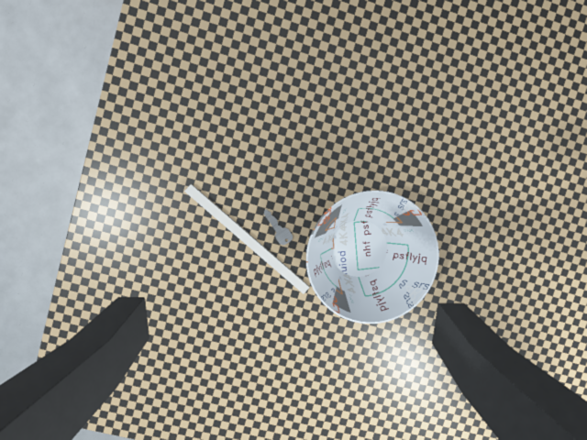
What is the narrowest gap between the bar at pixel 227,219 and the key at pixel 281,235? roughly 16 mm
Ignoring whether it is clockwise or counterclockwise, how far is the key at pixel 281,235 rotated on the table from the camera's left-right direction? roughly 56°
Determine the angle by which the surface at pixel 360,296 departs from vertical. roughly 32°
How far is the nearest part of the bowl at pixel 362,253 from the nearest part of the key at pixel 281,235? roughly 41 mm
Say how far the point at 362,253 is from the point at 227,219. roughly 168 mm
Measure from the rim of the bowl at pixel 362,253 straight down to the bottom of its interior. roughly 58 mm
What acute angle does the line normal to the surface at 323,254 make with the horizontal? roughly 32°
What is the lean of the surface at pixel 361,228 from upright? roughly 90°
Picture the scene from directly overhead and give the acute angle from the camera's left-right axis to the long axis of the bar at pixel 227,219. roughly 42°
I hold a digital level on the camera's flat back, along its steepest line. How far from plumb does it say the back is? roughly 83°
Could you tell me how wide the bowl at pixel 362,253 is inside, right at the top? roughly 138 mm
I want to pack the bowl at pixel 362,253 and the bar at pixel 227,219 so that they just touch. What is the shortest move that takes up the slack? roughly 33 mm
